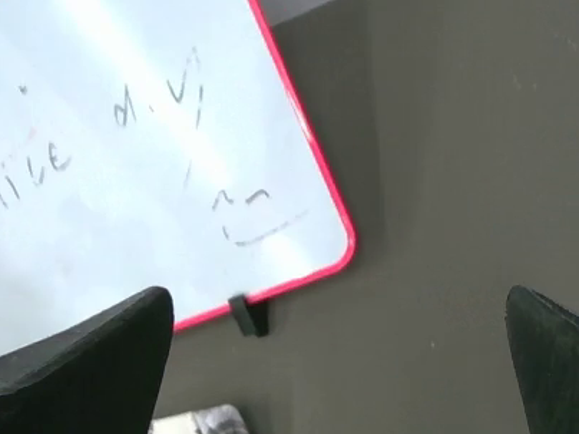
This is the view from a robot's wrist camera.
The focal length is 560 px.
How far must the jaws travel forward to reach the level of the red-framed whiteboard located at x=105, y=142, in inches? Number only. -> 9.5
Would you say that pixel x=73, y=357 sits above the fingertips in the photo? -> Nope
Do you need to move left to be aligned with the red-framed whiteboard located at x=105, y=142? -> Yep
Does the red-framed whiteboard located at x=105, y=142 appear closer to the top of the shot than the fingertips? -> Yep
